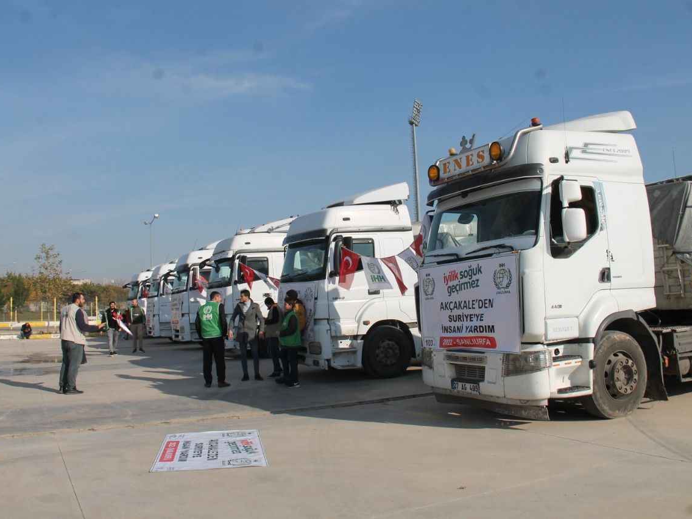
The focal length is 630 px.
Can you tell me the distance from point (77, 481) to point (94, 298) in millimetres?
68612

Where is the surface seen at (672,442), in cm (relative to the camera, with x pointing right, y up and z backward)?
(339, -190, -663)

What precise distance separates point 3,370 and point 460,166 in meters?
13.7

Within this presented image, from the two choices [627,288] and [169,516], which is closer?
[169,516]

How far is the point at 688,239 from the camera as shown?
8700 mm

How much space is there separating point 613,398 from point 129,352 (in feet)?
59.9

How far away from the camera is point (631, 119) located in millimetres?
8450

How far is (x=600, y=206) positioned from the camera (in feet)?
25.3

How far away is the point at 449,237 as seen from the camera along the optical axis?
26.9 ft

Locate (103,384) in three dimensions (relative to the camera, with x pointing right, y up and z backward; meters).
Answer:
(-4.96, -2.55, -12.88)

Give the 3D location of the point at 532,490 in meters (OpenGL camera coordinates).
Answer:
(1.53, -1.91, -5.25)

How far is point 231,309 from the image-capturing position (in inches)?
686

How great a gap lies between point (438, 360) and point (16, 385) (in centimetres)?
941

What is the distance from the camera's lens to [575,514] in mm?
4667

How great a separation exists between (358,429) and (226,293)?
33.6 ft

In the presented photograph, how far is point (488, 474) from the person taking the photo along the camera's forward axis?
5746 millimetres

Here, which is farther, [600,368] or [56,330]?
[56,330]

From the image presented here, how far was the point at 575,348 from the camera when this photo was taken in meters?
7.23

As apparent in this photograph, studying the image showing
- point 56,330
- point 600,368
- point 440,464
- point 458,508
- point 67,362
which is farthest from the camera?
point 56,330

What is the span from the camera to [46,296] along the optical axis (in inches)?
1601

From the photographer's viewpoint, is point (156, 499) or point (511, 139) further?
point (511, 139)

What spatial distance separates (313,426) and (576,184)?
4.36 m

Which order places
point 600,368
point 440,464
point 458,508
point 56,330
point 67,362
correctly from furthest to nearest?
point 56,330 > point 67,362 > point 600,368 > point 440,464 > point 458,508
